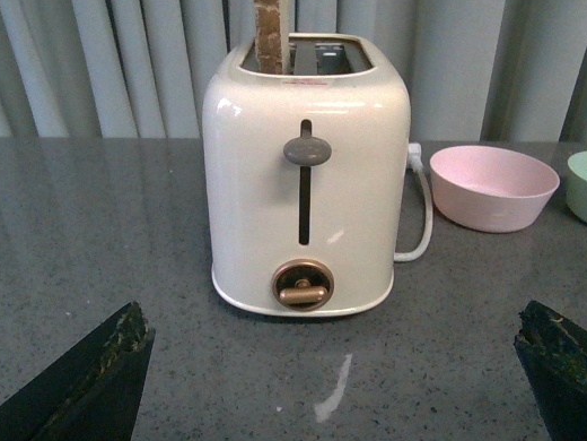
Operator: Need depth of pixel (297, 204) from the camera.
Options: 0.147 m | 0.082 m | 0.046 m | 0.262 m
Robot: 0.262 m
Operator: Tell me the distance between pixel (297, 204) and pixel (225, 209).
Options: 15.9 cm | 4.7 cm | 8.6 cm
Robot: 4.7 cm
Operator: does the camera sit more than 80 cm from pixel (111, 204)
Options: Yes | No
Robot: No
